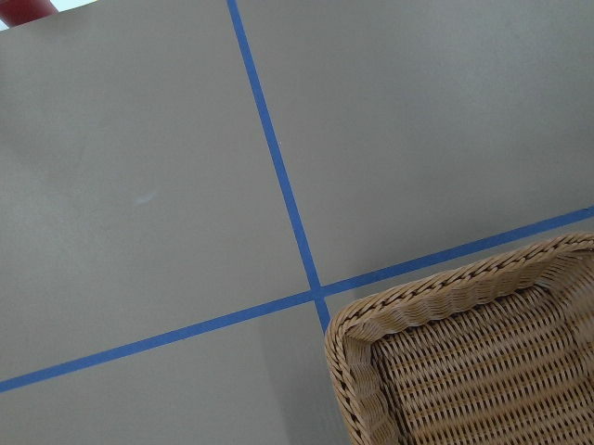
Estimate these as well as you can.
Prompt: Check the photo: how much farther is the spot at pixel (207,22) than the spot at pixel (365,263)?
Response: 3.1 inches

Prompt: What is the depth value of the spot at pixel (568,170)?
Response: 16.5 inches

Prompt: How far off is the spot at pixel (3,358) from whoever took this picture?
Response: 16.4 inches

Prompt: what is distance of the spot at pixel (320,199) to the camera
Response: 17.0 inches

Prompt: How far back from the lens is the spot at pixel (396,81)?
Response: 18.0 inches

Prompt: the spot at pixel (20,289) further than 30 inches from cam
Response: No

